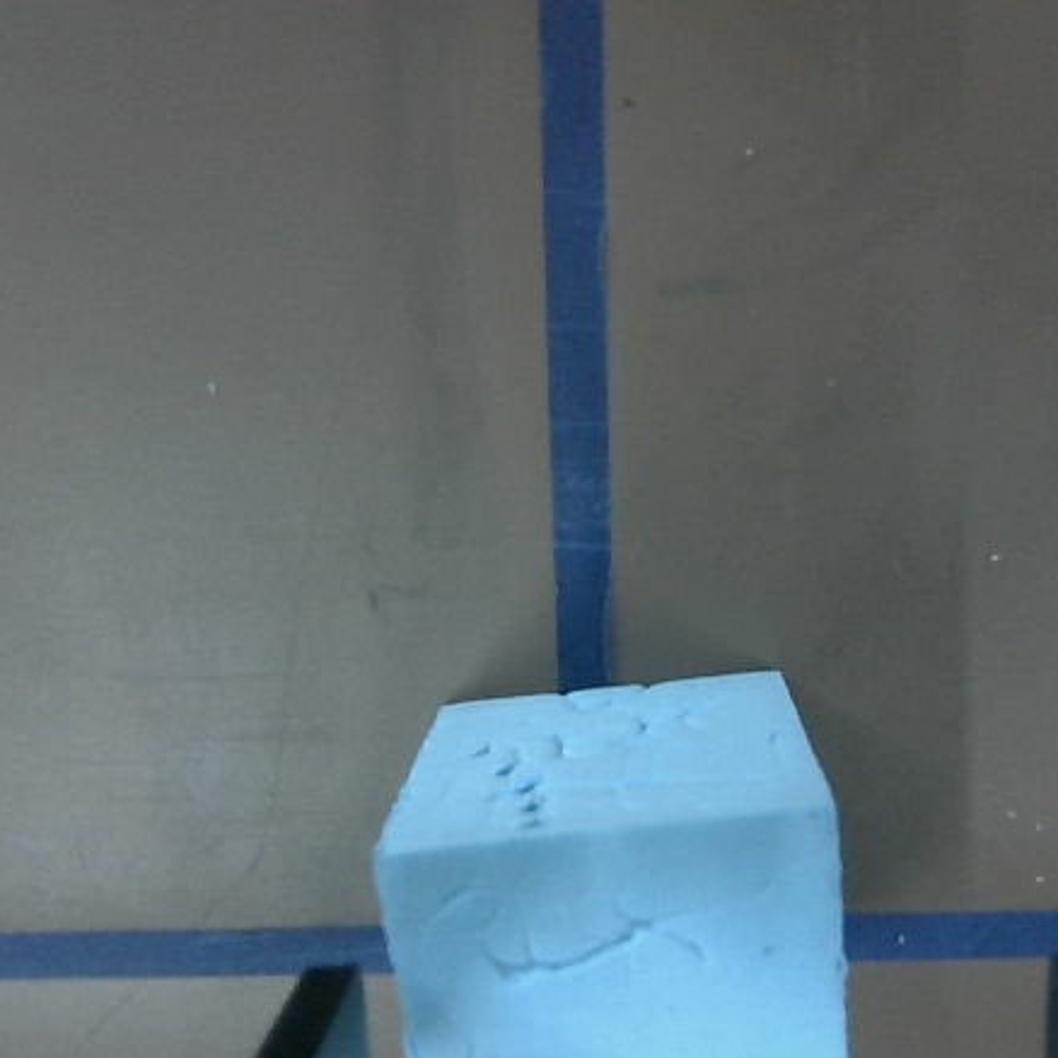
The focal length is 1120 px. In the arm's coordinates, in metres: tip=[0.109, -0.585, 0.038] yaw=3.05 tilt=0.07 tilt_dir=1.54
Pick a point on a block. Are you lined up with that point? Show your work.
Block: pixel (607, 863)
Going straight down, the gripper lands at: (698, 984)
Gap right in the picture ≈ -0.012 m
Gap up in the picture ≈ 0.025 m
Picture right, in the arm's axes = (cos(yaw), sin(yaw)) = (cos(3.05), sin(3.05)) = (-0.996, 0.091)
Picture up, in the arm's axes = (-sin(yaw), cos(yaw)) = (-0.091, -0.996)
Move = gap right × picture right + gap up × picture up = -0.012 × (-0.996, 0.091) + 0.025 × (-0.091, -0.996) = (0.010, -0.026) m
Target = tip + move = (0.109, -0.585) + (0.010, -0.026) = (0.119, -0.611) m
Distance to move = √(0.010² + (-0.026)²) = 0.028 m
Lined up (within 0.02 m)? 0.028 ≥ 0.02, so no
